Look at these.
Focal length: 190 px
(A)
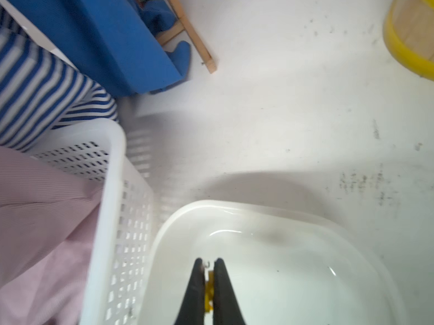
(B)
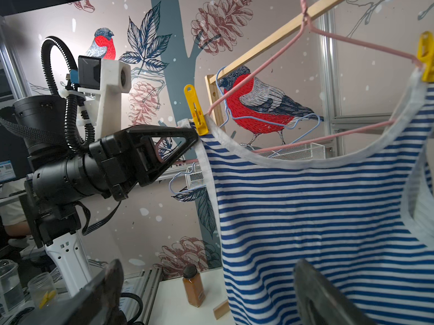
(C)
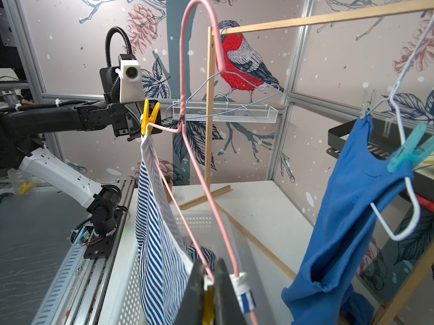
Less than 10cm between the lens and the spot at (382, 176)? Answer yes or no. No
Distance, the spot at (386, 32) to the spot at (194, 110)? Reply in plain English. approx 63.3cm
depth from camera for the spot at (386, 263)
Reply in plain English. Somewhere near 55.8cm.
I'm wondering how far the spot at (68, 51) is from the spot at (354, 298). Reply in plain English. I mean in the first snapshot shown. About 34.4cm.
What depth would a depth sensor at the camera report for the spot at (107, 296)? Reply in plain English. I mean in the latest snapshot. I'd say 45.8cm.
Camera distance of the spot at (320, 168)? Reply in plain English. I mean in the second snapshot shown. Roughly 24.2cm from the viewpoint.
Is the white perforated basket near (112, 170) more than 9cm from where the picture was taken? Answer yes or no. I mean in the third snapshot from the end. Yes
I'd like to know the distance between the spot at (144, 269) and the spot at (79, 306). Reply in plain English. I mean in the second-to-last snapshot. Just about 81.1cm.
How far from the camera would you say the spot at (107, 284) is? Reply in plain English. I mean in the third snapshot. The camera is 48.5cm from the spot at (107, 284).
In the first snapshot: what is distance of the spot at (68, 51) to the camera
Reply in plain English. It's 19.3cm away.
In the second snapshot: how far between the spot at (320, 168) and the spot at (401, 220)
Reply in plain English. My estimate is 12.1cm.
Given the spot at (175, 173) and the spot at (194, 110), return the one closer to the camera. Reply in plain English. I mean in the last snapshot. Looks like the spot at (194, 110).
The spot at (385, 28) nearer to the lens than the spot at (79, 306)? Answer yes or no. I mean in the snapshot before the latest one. No
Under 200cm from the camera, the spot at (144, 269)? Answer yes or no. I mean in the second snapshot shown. Yes
